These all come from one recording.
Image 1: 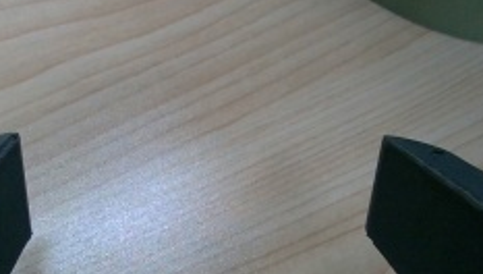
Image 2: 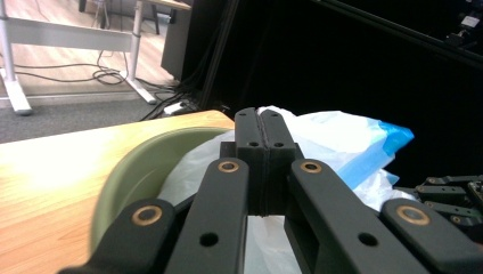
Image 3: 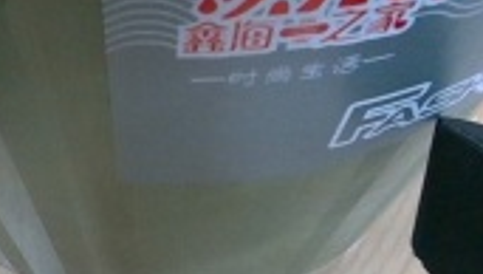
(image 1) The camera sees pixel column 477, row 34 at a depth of 0.202 meters.
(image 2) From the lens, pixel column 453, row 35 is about 0.838 meters away.
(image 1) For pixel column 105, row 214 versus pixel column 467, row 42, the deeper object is pixel column 467, row 42.
